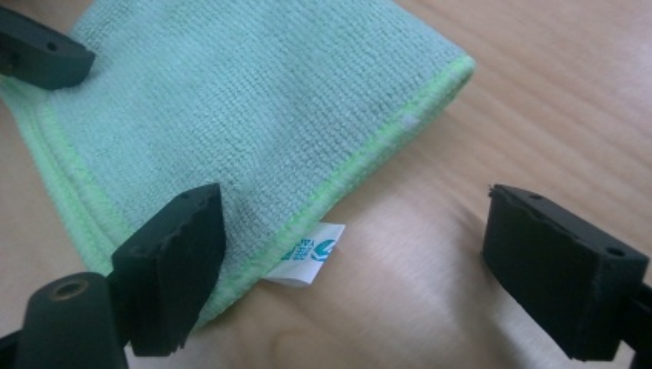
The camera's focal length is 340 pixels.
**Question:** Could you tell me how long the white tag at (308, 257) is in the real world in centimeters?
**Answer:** 2.6

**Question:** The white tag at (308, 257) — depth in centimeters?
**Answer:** 9.1

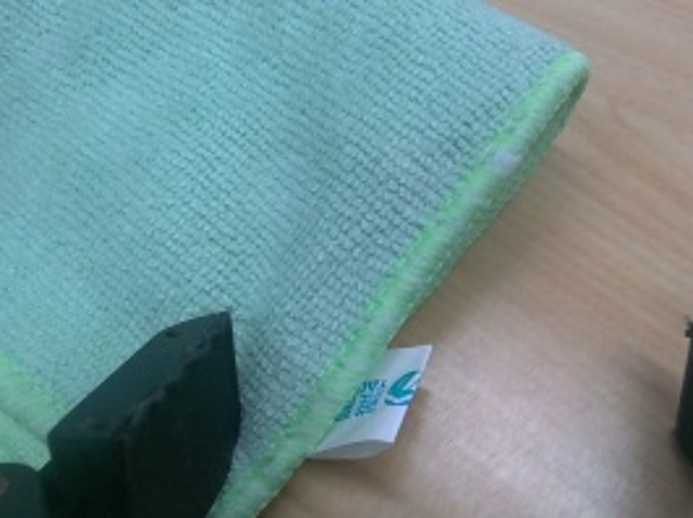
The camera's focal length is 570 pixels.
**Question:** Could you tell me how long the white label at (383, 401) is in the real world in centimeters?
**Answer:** 2.5

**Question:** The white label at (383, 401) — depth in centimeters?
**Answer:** 9.0

